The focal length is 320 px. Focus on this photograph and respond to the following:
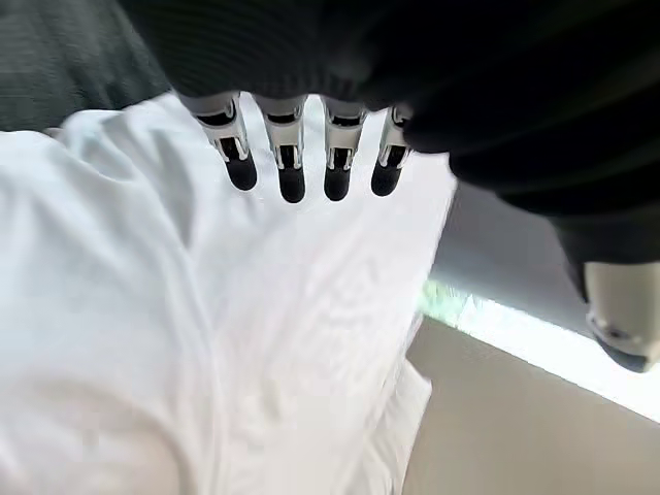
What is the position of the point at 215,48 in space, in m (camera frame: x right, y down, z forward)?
(-0.027, -0.048, 0.071)

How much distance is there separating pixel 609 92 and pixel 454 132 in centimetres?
3.1

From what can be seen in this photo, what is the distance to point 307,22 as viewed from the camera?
60 mm

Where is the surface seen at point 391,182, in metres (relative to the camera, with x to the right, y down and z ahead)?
(0.032, -0.049, 0.189)

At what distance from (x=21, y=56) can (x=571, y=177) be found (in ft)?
2.630

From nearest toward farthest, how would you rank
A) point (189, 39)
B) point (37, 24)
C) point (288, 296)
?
point (189, 39) → point (288, 296) → point (37, 24)

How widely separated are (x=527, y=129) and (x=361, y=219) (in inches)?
17.14

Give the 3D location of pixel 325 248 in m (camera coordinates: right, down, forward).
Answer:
(-0.016, -0.025, 0.433)

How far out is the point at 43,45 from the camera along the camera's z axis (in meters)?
0.544

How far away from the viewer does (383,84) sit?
0.070 m

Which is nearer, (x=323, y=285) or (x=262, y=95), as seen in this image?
(x=262, y=95)

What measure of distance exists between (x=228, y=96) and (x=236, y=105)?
1.9cm

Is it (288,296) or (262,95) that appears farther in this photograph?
(288,296)

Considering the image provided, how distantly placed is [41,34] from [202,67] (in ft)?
2.440

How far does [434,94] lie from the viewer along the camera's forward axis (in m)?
0.073

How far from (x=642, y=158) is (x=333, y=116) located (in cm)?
10.4

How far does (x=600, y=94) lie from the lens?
0.217ft

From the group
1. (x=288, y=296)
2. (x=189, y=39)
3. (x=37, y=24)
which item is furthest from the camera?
(x=37, y=24)

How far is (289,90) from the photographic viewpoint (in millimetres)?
81

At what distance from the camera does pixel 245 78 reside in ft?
0.258

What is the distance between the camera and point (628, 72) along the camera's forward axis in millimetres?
62

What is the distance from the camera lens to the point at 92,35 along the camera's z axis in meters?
0.601
